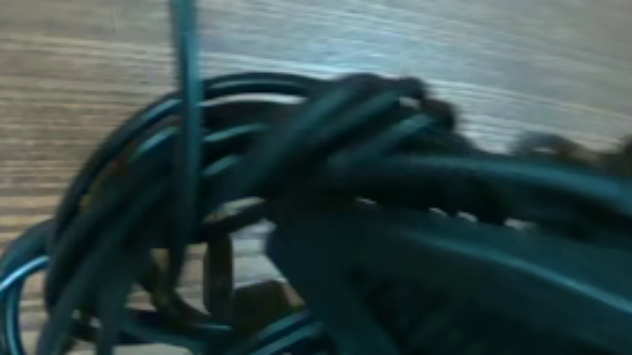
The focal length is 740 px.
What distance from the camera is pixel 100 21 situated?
21.5 centimetres

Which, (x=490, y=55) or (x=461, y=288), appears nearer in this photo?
(x=461, y=288)

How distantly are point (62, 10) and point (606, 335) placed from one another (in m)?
0.165

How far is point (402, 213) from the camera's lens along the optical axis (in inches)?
5.15

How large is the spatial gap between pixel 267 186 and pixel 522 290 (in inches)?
1.88

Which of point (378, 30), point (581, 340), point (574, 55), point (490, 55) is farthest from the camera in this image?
point (574, 55)

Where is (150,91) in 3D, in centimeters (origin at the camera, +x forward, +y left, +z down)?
(22.7, 5.2, -2.7)

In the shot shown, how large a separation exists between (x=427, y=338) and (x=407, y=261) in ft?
0.059

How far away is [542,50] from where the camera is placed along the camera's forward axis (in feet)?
1.105

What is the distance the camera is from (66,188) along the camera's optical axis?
213 millimetres

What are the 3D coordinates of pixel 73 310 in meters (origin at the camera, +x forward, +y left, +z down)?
(0.147, 0.050, 0.027)

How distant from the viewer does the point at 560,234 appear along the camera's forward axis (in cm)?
14.4

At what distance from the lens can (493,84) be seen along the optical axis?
0.320 meters

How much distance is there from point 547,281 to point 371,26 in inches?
6.77

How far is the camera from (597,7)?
14.03 inches

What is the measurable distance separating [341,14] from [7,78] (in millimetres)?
122

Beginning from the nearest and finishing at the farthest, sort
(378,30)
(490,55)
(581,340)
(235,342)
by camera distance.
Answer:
1. (581,340)
2. (235,342)
3. (378,30)
4. (490,55)

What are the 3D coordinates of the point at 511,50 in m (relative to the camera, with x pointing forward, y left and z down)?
(0.324, -0.084, -0.055)

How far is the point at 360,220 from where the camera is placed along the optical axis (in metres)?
0.128

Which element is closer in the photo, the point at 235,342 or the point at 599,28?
the point at 235,342

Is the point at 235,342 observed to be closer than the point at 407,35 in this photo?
Yes

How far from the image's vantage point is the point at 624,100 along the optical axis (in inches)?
14.88
